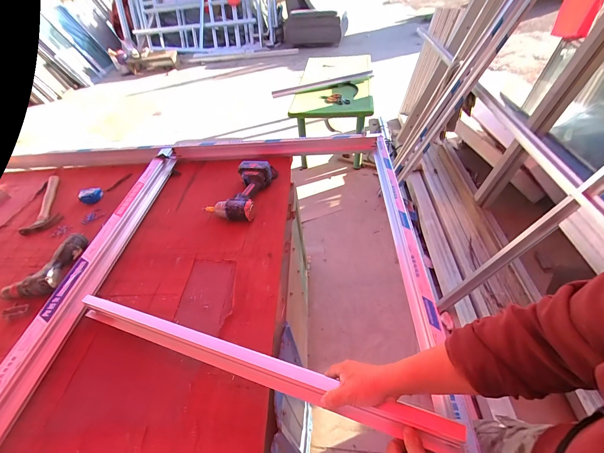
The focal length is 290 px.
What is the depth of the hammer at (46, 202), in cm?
107.5
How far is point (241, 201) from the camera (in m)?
0.971
